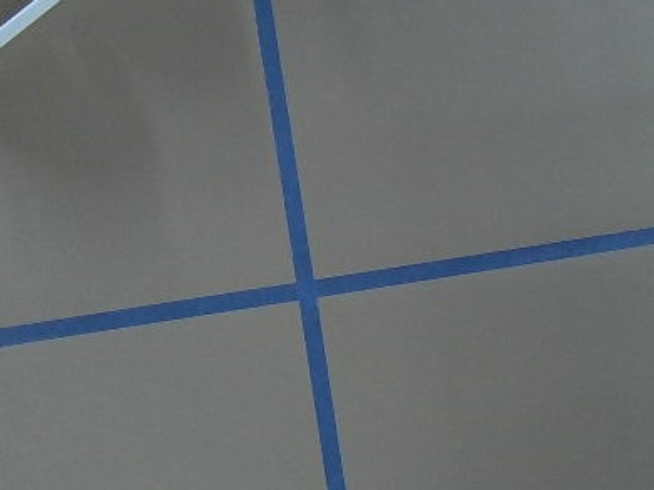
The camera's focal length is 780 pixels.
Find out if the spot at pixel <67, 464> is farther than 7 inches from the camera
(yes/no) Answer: yes
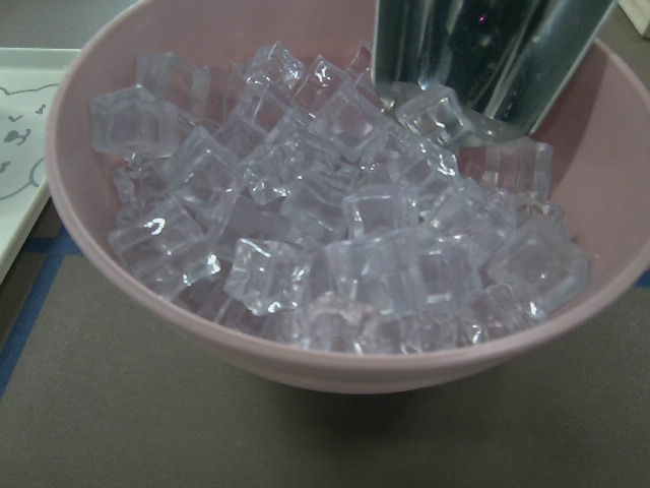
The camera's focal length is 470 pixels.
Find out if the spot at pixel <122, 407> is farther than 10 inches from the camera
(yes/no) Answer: no
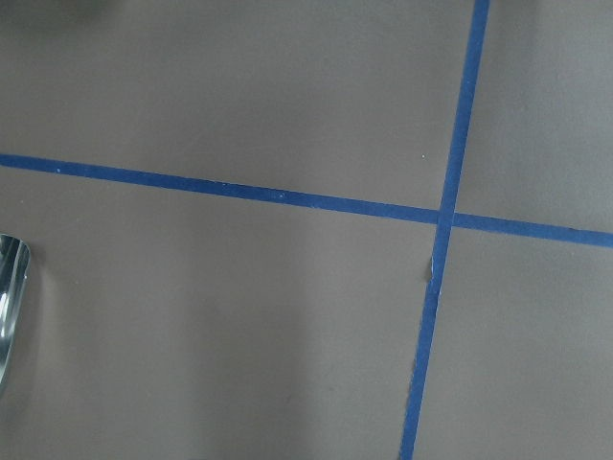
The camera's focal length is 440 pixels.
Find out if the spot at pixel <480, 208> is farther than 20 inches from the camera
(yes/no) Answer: no
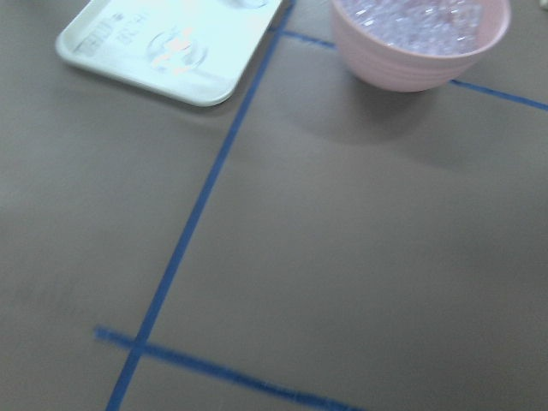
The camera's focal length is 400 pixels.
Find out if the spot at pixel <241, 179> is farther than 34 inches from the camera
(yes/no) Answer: no
